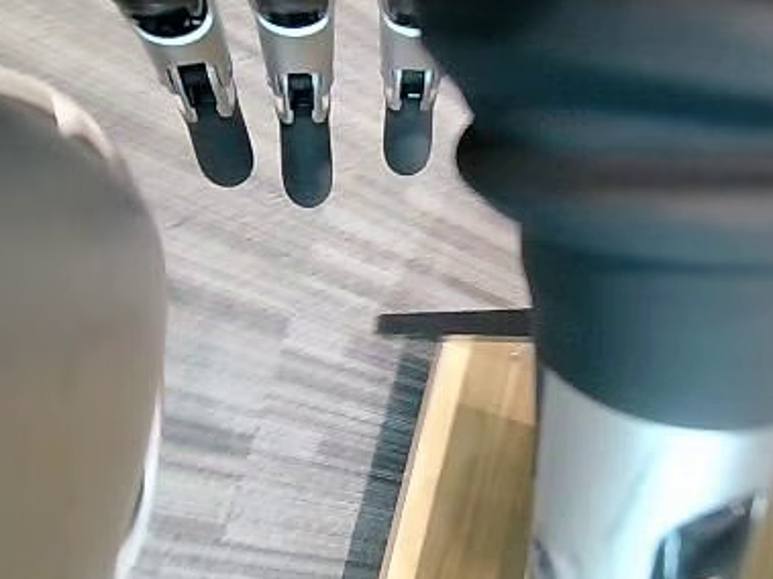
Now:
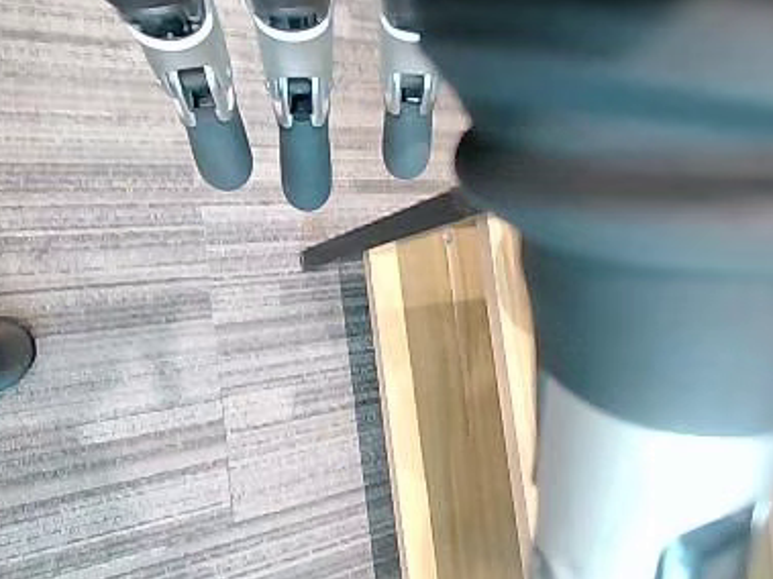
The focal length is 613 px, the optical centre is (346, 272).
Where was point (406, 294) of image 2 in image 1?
[464, 392]
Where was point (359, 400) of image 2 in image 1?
[374, 475]
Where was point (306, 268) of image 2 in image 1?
[378, 331]
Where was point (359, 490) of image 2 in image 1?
[340, 562]
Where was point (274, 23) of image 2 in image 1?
on the gripper
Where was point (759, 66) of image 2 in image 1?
on the gripper
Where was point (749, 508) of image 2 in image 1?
on the gripper
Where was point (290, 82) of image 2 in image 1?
on the gripper
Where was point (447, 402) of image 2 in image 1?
[464, 508]
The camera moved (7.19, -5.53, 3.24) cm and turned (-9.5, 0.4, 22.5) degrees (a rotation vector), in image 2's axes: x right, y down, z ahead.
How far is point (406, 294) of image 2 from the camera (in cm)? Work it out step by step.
Same point in image 1: (464, 392)
Lens distortion: small
Corrected for the turn = (464, 392) rotated by (9.5, -0.4, -22.5) degrees = (475, 239)
Disparity in x = 475 - 406 = 69 px
Pixels from centre = 475 - 346 = 129 px
Depth = (focal length * move right - pixels from centre * move ahead) / disparity = (613 * 7.19 - 129 * 3.24) / 69 = (4407.47 - 417.96) / 69 = 3989.51 / 69 = 57.8 cm
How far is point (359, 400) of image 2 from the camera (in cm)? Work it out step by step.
Same point in image 1: (374, 475)
Lens distortion: small
Corrected for the turn = (374, 475) rotated by (9.5, -0.4, -22.5) degrees = (422, 346)
Disparity in x = 422 - 359 = 63 px
Pixels from centre = 422 - 346 = 76 px
Depth = (focal length * move right - pixels from centre * move ahead) / disparity = (613 * 7.19 - 76 * 3.24) / 63 = (4407.47 - 246.24) / 63 = 4161.23 / 63 = 66.1 cm
